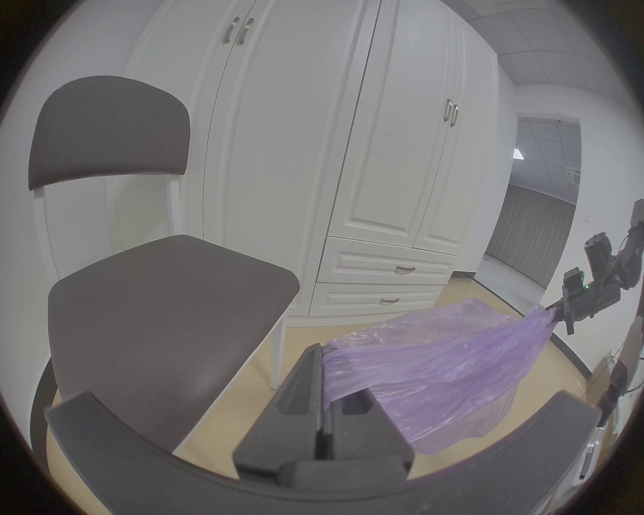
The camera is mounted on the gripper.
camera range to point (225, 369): 136 millimeters.
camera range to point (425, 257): 746 millimeters.
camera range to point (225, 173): 422 millimeters.
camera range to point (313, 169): 479 millimeters.
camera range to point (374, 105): 422 millimeters.
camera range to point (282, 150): 435 millimeters.
